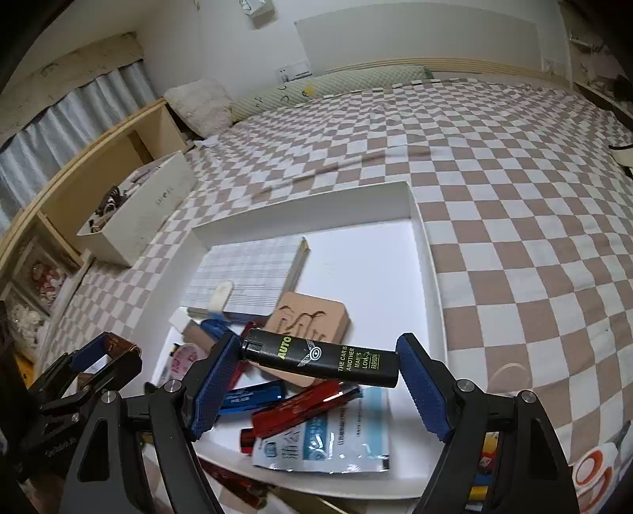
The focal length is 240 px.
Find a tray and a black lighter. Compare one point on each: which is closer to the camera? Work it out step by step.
Tray: pixel (429, 261), depth ≈ 17.0 cm
Black lighter: pixel (321, 358), depth ≈ 10.3 cm
Compare the depths: 10.3 < 17.0
Answer: black lighter
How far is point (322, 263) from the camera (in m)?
0.263
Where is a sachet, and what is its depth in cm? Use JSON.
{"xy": [321, 439], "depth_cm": 12.9}
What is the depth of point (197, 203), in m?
0.503
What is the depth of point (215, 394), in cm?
7.5
